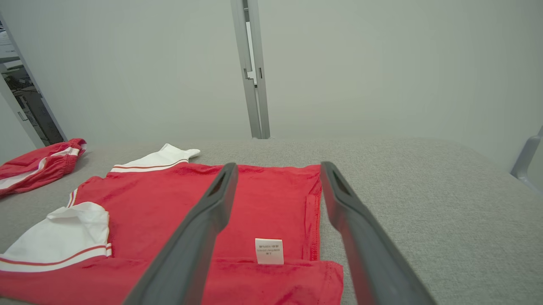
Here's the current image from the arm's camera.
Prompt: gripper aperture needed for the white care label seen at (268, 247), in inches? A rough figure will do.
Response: 1 in

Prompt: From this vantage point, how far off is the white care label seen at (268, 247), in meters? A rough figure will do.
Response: 0.20 m

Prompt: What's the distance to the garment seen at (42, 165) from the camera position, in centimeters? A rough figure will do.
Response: 43 cm

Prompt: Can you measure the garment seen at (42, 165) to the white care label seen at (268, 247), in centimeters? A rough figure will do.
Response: 54 cm

